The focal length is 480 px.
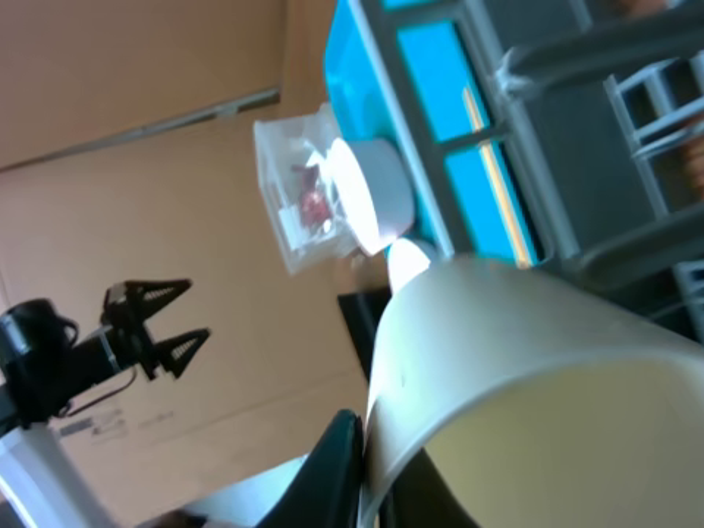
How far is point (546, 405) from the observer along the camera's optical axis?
0.415 ft

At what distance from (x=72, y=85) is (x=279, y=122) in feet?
1.35

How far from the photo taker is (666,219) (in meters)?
0.12

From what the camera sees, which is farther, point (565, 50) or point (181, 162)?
point (181, 162)

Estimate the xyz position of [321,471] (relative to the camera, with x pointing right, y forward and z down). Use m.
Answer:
(-0.004, 0.068, 0.030)

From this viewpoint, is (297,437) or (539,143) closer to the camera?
(539,143)

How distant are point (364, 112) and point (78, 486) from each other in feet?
1.76

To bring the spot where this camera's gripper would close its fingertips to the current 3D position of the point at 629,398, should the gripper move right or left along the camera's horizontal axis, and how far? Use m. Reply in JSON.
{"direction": "right", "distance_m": 0.065}

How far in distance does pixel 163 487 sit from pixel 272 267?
1.868 feet

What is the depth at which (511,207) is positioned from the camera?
0.953 feet

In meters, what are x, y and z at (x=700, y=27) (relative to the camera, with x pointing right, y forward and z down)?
(0.096, 0.126, -0.065)

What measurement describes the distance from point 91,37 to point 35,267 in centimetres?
60.8

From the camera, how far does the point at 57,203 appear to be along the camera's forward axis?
1.09 meters

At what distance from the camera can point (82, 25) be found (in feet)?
2.09

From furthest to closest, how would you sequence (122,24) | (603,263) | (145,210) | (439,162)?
(145,210) → (122,24) → (439,162) → (603,263)

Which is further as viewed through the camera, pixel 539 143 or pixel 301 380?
pixel 301 380

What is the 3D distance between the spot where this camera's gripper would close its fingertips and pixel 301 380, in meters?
1.13

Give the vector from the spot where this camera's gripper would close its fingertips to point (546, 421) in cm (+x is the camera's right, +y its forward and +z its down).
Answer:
(4.9, 3.1, 0.8)

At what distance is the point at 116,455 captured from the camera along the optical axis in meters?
1.11

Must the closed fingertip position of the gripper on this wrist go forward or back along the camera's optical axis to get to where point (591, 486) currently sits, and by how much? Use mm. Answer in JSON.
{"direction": "forward", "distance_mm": 21}

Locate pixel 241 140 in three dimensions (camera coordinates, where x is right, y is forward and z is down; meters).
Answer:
(-0.272, 1.184, -0.307)

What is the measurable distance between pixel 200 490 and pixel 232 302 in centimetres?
44.7

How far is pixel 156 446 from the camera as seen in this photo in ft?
3.69

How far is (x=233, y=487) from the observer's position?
118.9 cm

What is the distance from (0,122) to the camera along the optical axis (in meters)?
0.83

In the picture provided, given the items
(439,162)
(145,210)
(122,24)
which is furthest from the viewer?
(145,210)

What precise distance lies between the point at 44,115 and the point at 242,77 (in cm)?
36.3
